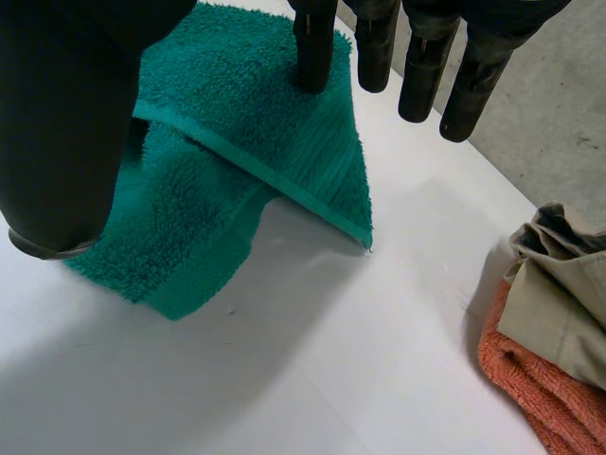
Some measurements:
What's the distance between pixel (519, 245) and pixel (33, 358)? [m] around 0.340 meters
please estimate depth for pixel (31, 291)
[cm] around 14.2 centimeters
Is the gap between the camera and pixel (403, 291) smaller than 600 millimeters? yes
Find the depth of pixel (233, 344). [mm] around 171 millimeters
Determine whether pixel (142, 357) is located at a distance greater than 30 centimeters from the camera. no
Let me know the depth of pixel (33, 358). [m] around 0.130 meters
